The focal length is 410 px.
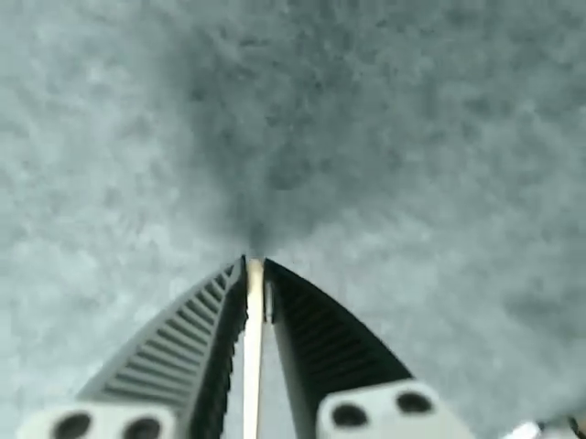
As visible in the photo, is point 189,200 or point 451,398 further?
point 451,398

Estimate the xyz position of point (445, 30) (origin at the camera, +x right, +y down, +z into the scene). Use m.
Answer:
(0.040, -0.049, 0.107)

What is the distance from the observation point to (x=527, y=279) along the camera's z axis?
153 mm

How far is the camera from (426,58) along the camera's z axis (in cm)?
11.0

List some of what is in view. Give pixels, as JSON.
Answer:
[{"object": "single wooden chopstick", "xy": [252, 347]}]

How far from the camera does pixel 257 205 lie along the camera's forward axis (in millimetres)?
126

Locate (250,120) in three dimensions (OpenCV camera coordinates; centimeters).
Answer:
(-1.1, -2.8, 11.4)

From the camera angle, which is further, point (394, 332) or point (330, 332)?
point (394, 332)

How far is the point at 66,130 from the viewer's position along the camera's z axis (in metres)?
0.110

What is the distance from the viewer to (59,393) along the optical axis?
154 mm

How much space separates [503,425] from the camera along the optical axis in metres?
0.196

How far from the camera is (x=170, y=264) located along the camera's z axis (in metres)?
0.133

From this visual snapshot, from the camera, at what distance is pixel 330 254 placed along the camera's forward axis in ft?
0.453

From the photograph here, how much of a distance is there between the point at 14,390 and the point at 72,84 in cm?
11.6

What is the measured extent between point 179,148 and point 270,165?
0.085ft

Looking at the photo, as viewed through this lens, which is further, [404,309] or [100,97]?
[404,309]

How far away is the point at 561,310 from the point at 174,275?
149mm

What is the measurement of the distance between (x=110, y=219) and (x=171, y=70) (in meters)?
0.048
